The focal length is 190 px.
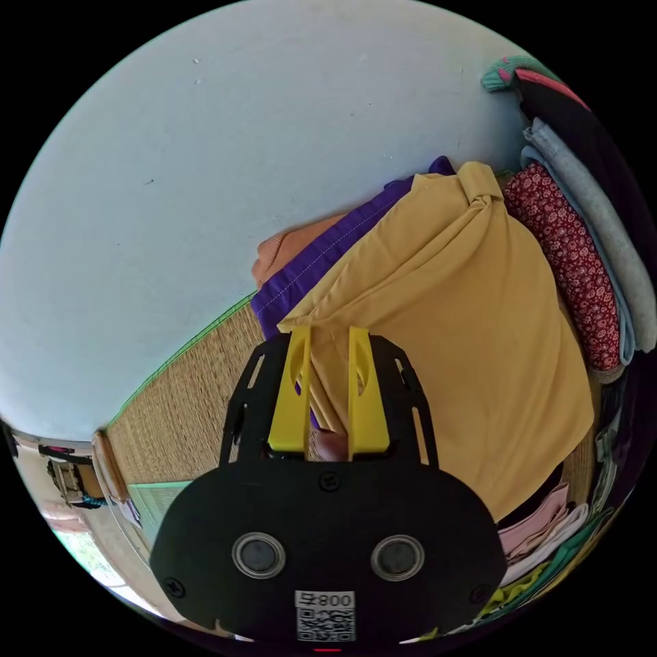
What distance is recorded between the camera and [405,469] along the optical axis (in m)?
0.046

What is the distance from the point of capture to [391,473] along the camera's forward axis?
0.150ft

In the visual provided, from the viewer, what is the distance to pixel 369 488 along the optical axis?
42mm

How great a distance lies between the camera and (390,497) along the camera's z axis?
40 millimetres

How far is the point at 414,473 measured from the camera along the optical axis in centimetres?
4.5

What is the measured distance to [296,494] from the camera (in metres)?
0.041
